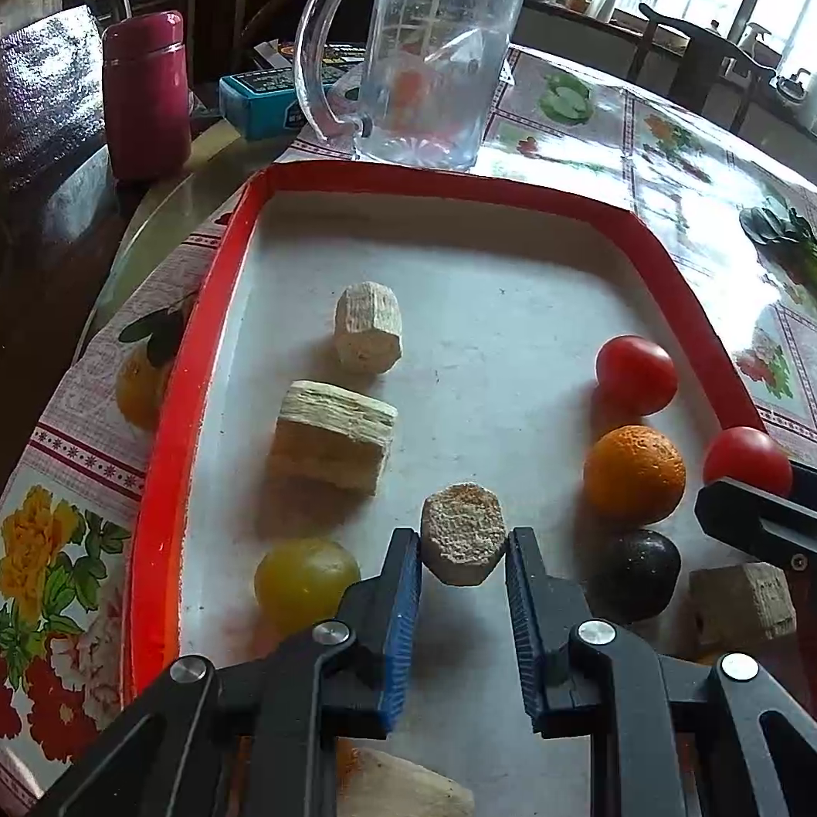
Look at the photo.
[request] With y pointing up, when moving the mouse from the tomato seen at (637, 374) to the green fruit seen at (302, 580), is the vertical offset positive or negative?
[reply] Negative.
[request] Which way would you flick the tomato seen at (637, 374), right or left from the camera's view, to shrink its gap to the green fruit seen at (302, 580)?
[reply] Left.
[request] Pushing the tomato seen at (637, 374) from its left side in the image, would it travel toward the edge or the middle of the photo?
[reply] The edge.
[request] Turn the image a quarter turn counterclockwise. Which of the block seen at (332, 433) or the green fruit seen at (302, 580) would then be further left?
[reply] The block.
